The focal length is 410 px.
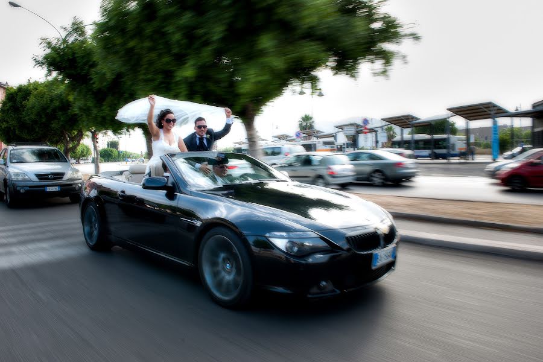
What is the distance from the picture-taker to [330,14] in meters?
7.65

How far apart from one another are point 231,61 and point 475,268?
5.64 m

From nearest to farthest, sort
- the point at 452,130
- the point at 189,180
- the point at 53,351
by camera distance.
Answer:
the point at 53,351 → the point at 189,180 → the point at 452,130

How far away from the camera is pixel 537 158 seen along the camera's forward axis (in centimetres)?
1338

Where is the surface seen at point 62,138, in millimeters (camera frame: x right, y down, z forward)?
(-16673, -3392, 33000)

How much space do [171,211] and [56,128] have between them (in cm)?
2574

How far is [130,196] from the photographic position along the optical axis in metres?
4.75

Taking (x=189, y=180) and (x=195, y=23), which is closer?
(x=189, y=180)

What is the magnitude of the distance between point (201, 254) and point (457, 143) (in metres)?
49.4

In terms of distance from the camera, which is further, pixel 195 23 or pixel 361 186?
pixel 361 186

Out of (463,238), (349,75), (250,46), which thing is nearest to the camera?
(463,238)

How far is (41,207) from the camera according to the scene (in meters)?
10.8

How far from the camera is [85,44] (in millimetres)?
15055

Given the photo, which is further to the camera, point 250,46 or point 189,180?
point 250,46

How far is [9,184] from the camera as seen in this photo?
10.5 metres

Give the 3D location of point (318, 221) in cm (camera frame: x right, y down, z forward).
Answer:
(36, 31, 321)

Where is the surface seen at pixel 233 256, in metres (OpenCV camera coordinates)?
(-0.31, 0.61, 3.38)

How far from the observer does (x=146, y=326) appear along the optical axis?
10.2 ft

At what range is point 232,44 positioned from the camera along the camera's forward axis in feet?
25.3

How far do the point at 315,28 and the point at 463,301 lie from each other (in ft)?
18.6

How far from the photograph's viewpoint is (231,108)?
9.69 metres

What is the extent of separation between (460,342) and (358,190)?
12238mm

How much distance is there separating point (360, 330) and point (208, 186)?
1.95 m
